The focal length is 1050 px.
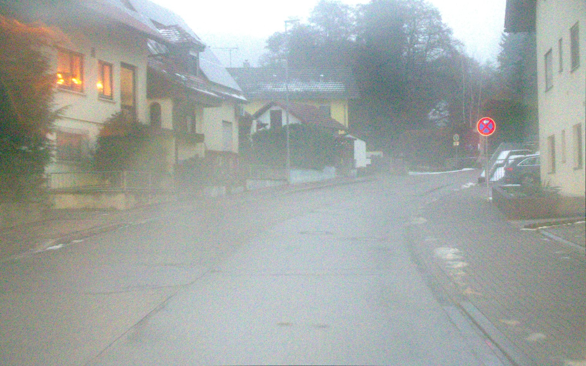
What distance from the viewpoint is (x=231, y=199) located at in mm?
40951

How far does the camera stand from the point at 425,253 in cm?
1816

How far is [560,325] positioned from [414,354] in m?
2.01

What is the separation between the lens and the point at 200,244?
1985 cm

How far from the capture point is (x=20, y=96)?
2211cm

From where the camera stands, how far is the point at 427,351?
28.7ft

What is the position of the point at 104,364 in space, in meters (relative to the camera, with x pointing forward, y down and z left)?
(8.02, 1.42, 1.43)

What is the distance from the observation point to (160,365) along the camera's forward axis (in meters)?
8.02

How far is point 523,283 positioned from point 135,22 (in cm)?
2604

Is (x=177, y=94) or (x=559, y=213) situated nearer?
(x=559, y=213)

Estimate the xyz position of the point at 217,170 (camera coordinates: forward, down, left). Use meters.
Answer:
(40.38, -0.32, 2.83)

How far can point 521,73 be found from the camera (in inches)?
1323

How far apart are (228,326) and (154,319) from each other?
32.3 inches

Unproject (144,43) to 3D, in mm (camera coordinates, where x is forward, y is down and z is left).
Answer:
(38405, -4963, 5393)

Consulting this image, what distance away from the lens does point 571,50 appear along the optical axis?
29073 mm

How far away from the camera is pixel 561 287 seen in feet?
42.1

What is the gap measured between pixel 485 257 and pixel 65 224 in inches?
405

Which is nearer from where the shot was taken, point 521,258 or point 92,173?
point 521,258

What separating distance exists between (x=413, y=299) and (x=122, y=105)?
25.6 metres

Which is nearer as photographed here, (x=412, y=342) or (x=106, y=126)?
(x=412, y=342)

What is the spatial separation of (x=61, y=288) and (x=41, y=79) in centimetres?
1012

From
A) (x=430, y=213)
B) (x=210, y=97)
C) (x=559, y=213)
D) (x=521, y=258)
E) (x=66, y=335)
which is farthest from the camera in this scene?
(x=210, y=97)

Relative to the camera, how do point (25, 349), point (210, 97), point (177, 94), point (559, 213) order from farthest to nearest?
point (210, 97), point (177, 94), point (559, 213), point (25, 349)
